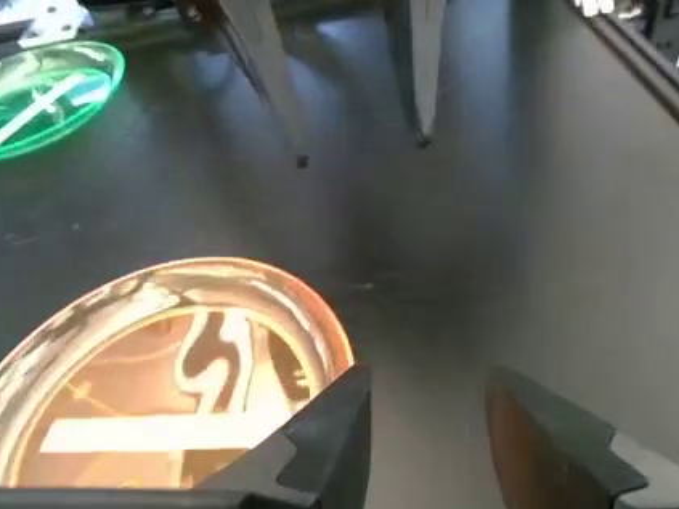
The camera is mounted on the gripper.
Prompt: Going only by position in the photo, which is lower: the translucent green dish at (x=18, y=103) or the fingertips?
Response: The fingertips

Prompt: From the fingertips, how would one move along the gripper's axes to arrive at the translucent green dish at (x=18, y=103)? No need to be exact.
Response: Left: 28 centimeters; up: 6 centimeters; forward: 32 centimeters

